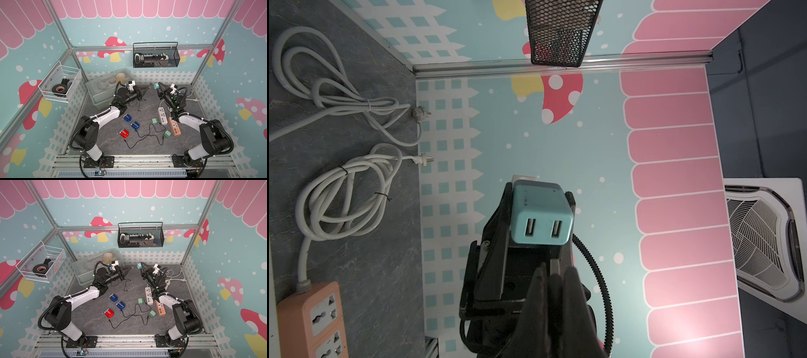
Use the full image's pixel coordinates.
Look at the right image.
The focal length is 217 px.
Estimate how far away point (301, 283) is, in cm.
27.3
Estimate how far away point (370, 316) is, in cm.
39.1
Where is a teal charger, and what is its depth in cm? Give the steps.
Position in the image: (542, 217)
Opposite edges: (511, 211), (574, 217)
Apparent size = √((574 - 511)² + (217 - 211)²) = 63 px
True size ≈ 4.3 cm
Distance = focal length × true size / apparent size = 217 × 4.3 / 63 = 14.8 cm
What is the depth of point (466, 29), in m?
0.527
